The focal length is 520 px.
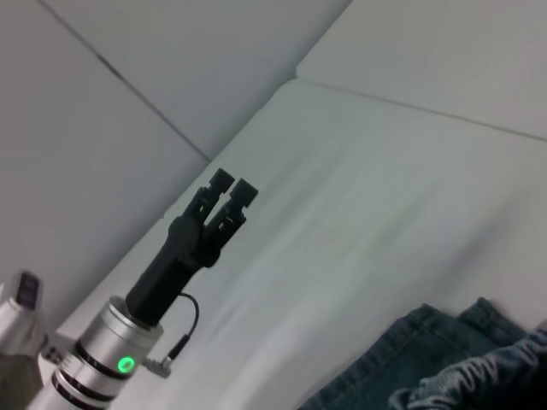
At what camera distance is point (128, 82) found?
713mm

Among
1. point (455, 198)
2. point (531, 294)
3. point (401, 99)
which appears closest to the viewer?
point (531, 294)

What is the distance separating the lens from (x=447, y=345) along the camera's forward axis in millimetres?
400

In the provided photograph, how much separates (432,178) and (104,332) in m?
0.34

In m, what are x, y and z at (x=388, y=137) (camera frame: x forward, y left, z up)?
(0.604, -0.127, 0.081)

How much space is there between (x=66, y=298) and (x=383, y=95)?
548 millimetres

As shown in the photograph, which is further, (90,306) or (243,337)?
(90,306)

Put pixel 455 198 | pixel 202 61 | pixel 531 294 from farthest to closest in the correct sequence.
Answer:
pixel 202 61
pixel 455 198
pixel 531 294

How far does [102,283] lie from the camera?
779 mm

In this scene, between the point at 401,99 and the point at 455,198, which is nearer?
the point at 455,198

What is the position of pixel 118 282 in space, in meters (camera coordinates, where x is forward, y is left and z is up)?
(0.757, 0.234, -0.111)

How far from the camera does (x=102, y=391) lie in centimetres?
42.0

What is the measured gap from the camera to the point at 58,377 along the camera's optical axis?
0.42 metres

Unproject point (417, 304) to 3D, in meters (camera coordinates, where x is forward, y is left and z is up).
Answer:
(0.452, -0.120, -0.085)

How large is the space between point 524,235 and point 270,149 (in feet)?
1.27

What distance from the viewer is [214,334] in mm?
577

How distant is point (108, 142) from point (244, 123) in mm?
216

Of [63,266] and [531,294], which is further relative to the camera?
[63,266]

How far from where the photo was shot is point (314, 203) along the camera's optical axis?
60.9 centimetres

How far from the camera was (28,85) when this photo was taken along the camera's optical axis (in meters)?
0.65

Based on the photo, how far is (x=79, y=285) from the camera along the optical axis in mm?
791

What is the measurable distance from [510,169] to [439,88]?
6.37 inches

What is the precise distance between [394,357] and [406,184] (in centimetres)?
19.7
